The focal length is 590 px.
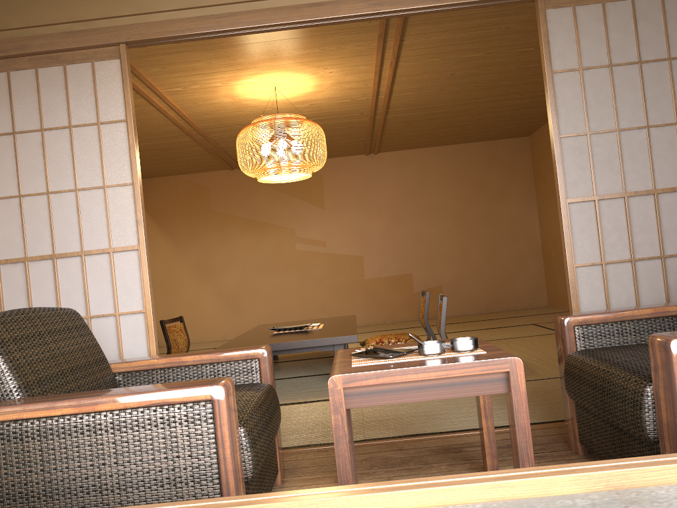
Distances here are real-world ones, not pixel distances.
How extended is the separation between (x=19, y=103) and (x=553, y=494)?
13.0 feet

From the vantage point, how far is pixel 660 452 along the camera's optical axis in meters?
1.59

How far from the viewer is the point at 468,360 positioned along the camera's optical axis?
1633mm

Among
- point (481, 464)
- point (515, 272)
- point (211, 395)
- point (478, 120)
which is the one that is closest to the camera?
point (211, 395)

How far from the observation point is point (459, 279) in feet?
28.1

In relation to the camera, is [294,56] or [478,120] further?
[478,120]

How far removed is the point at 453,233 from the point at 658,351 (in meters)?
7.11

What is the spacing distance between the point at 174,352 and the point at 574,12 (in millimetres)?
4202

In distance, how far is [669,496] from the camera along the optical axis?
0.92m

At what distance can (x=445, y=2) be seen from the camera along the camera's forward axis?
2642mm

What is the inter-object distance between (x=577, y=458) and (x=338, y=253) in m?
6.53

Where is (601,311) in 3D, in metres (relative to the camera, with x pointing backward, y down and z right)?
(-2.25, 0.18, 1.01)

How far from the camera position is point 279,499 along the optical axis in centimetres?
100

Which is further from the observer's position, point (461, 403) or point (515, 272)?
point (515, 272)

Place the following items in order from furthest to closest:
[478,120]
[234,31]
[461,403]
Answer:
[478,120], [461,403], [234,31]

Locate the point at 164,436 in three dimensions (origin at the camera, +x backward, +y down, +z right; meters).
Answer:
(-1.50, 0.44, -0.44)

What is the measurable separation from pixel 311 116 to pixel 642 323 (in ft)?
15.3

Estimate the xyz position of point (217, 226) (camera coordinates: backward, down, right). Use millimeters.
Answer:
(-8652, -578, -1781)

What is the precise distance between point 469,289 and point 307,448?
6.24m

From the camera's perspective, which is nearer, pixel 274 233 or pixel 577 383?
pixel 577 383

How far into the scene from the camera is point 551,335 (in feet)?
18.1

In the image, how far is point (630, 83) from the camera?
3537 mm

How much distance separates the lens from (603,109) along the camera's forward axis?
3.51 m
